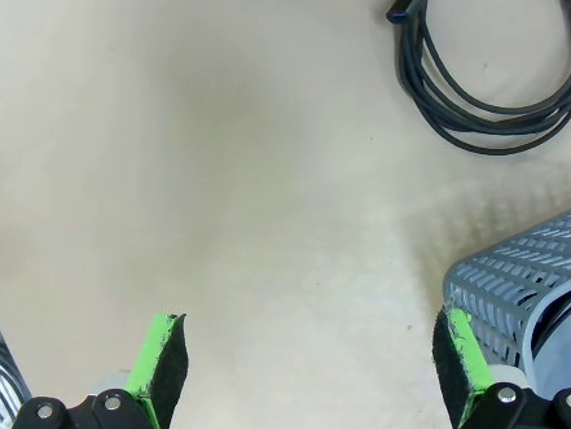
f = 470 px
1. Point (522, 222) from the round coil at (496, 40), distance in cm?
About 13.1 centimeters apart.
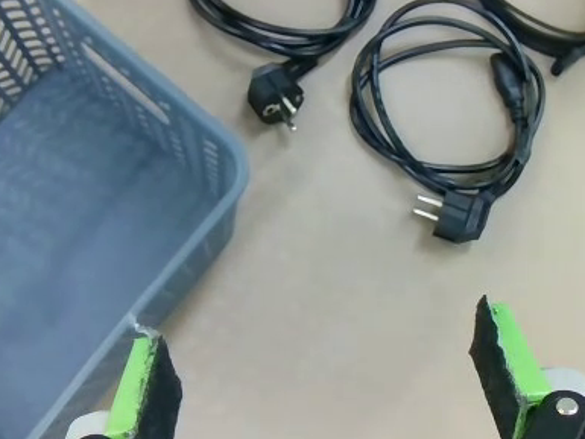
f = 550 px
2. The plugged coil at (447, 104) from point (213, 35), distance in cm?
About 19.5 centimeters apart.
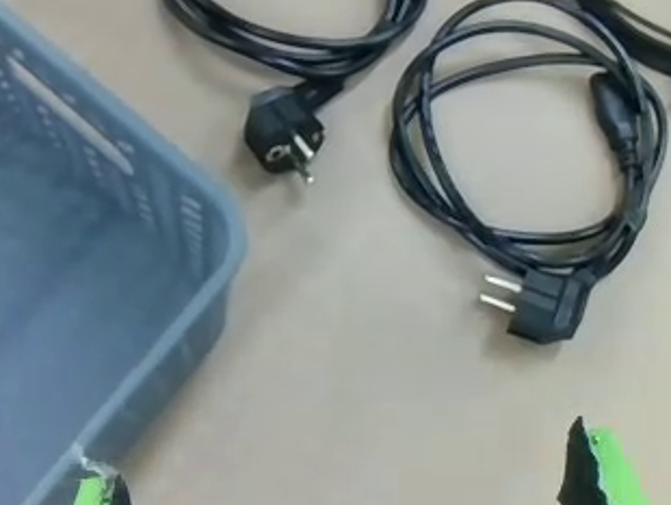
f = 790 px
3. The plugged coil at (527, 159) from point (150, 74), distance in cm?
About 21.4 centimeters apart.
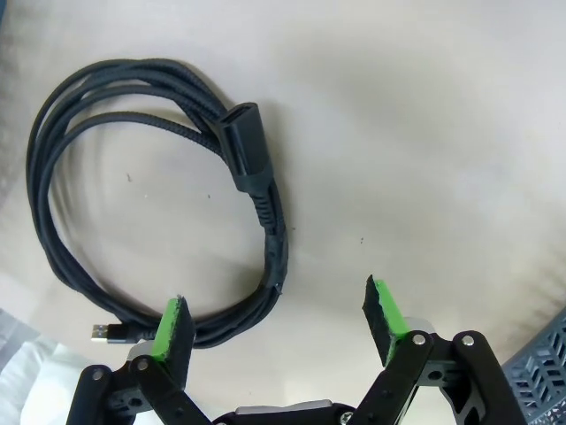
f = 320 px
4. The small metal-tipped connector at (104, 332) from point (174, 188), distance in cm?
About 11.6 centimeters apart.
